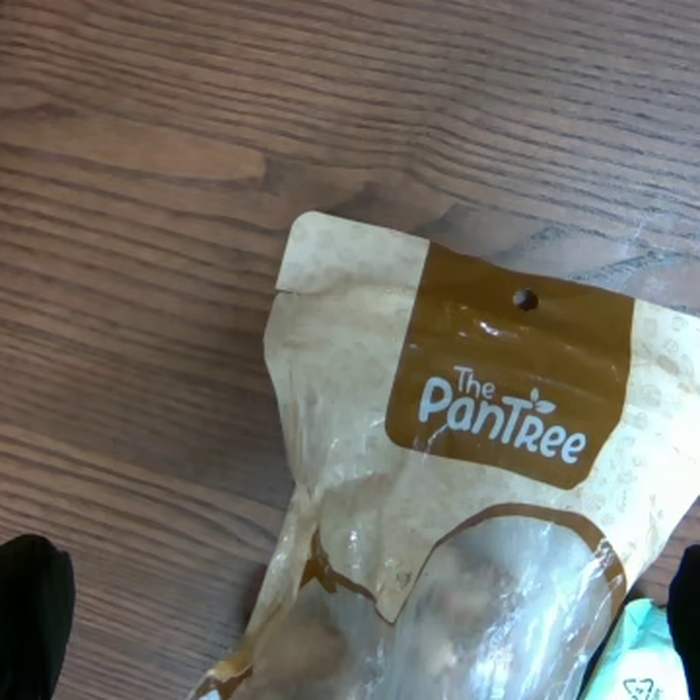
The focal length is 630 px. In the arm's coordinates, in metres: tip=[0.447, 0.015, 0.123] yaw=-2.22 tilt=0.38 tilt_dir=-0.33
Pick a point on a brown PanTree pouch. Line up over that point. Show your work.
Brown PanTree pouch: at (510, 405)
Where the gripper would land: (398, 442)
Error right in the picture ~ 0.032 m
Error up in the picture ~ 0.011 m
Picture right, in the arm's axes = (cos(yaw), sin(yaw)) = (cos(-2.22), sin(-2.22)) = (-0.605, -0.797)
Picture up, in the arm's axes = (-sin(yaw), cos(yaw)) = (0.797, -0.605)
Move = error right * picture right + error up * picture up = 0.032 * (-0.605, -0.797) + 0.011 * (0.797, -0.605) = (-0.011, -0.032) m
New position = tip + move = (0.447, 0.015) + (-0.011, -0.032) = (0.436, -0.017) m
Distance to move = sqrt((-0.011)**2 + (-0.032)**2) = 0.034 m
Lined up to begin with (within 0.02 m)? 0.034 >= 0.02, so no
